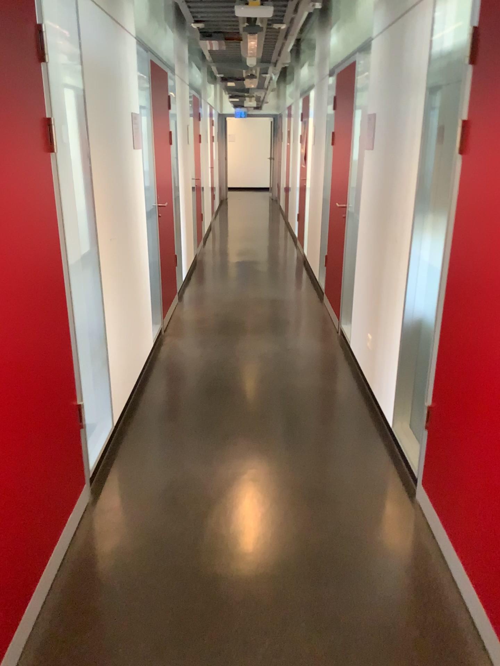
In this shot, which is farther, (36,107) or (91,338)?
(91,338)

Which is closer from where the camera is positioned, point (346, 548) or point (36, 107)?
point (36, 107)

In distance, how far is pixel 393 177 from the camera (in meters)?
3.06

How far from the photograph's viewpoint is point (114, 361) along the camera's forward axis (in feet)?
10.0

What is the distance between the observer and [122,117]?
3.16m

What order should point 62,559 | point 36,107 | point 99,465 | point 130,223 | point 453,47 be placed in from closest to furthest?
point 36,107 < point 62,559 < point 453,47 < point 99,465 < point 130,223

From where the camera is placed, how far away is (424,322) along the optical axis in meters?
2.70

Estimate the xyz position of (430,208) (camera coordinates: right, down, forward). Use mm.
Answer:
(832, -542, 2545)

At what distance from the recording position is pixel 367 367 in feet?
11.8

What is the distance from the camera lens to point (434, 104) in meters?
2.44

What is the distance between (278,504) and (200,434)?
0.75 meters

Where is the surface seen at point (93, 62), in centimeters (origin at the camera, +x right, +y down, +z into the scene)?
(-72, -122, 256)

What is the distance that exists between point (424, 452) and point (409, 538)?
0.36m

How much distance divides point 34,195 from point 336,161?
3380 mm

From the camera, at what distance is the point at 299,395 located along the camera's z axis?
3.53 metres

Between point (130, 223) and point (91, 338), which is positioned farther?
point (130, 223)

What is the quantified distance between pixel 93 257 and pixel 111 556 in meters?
1.32

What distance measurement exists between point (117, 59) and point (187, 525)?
2458mm

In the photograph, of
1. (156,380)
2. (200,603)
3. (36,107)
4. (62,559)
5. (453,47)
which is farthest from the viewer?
(156,380)

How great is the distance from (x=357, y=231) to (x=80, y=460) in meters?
2.44

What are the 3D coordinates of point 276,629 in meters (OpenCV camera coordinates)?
(0.09, 1.01, 1.84)

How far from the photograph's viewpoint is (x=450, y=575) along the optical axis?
202cm

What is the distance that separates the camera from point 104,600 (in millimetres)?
1962
